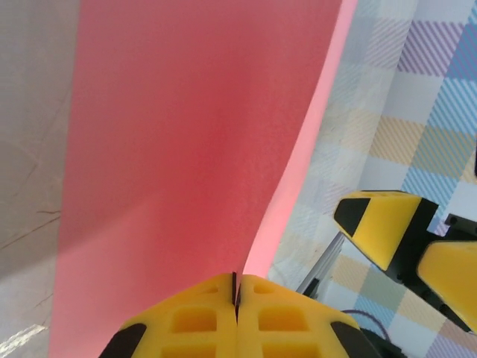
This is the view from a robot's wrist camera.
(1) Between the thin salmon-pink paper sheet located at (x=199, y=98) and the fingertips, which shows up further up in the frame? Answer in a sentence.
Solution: The thin salmon-pink paper sheet located at (x=199, y=98) is further up in the frame.
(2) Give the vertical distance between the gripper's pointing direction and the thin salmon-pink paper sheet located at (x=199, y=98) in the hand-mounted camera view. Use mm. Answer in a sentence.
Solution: The TCP, moving up or down in the tool frame to center on the thin salmon-pink paper sheet, needs to go 52 mm up.
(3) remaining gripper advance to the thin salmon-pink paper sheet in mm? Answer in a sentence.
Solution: Along the tool axis, the thin salmon-pink paper sheet sits beyond the tool tip by 42 mm.
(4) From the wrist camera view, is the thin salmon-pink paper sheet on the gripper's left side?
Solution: yep
